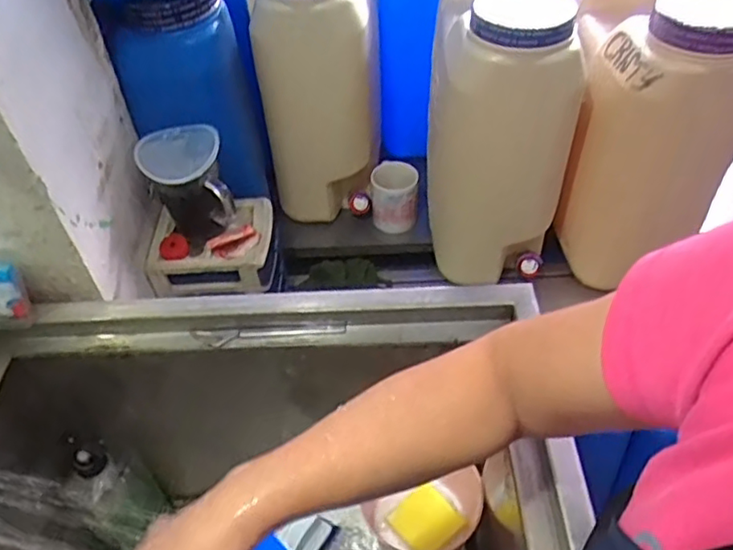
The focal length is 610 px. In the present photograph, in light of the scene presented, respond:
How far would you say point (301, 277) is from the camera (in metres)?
1.041

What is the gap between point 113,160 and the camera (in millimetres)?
766

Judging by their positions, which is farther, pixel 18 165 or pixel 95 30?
pixel 95 30

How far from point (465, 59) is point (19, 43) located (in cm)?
48.2

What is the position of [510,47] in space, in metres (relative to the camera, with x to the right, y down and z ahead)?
(0.166, -0.262, 0.706)

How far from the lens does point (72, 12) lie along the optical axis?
66.8 cm

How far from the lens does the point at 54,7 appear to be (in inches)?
24.83

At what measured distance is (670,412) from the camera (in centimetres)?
29.6

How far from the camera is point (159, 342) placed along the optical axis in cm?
66.7

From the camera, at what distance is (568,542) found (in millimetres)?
496

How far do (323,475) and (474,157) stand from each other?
2.551ft

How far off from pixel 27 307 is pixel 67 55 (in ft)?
0.896

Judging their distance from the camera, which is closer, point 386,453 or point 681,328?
point 681,328

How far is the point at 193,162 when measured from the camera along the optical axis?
78.2 cm

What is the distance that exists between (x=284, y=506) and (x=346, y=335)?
0.305m

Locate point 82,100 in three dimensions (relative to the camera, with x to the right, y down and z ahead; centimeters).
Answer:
(-32.1, -19.7, 69.2)

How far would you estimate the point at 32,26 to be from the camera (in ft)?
1.913

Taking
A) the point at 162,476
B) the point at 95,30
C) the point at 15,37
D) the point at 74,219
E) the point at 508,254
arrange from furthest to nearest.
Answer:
the point at 508,254 > the point at 162,476 > the point at 95,30 > the point at 74,219 > the point at 15,37

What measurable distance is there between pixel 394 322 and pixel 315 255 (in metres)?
0.493

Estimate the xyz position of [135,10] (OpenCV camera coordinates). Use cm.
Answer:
(-28.7, -32.8, 76.2)

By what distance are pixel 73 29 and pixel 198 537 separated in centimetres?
56.6

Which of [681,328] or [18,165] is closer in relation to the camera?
[681,328]

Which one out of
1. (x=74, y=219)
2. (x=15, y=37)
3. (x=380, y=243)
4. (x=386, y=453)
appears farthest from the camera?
(x=380, y=243)
